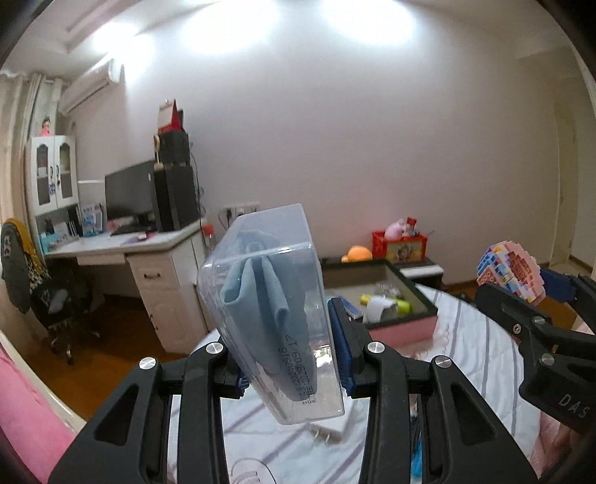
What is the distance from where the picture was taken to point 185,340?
1172 mm

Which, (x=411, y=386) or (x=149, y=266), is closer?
(x=411, y=386)

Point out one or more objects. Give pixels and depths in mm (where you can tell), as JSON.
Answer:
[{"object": "clear plastic case", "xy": [271, 317]}, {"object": "pink-sided box", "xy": [402, 328], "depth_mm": 301}, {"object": "striped bed", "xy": [465, 335], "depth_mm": 288}]

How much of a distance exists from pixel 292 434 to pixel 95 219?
2206mm

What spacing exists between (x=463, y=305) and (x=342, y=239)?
3.812 ft

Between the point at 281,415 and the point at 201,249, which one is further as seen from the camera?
the point at 201,249

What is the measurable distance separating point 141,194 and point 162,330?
2.930 feet

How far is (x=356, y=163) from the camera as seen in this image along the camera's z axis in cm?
136.8

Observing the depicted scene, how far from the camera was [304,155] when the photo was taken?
1.36 m

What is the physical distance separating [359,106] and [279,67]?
0.59m

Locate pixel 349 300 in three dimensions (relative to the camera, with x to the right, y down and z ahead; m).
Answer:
(0.119, 0.115, 0.459)

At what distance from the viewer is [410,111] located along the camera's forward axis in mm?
1239

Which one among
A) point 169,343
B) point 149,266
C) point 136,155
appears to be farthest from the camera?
point 136,155

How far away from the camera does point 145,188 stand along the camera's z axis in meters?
1.27

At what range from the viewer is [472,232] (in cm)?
147.3

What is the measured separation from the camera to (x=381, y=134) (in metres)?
1.30

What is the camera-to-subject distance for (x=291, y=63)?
117.0 centimetres

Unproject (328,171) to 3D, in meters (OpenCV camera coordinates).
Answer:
(0.227, -0.468, 1.388)
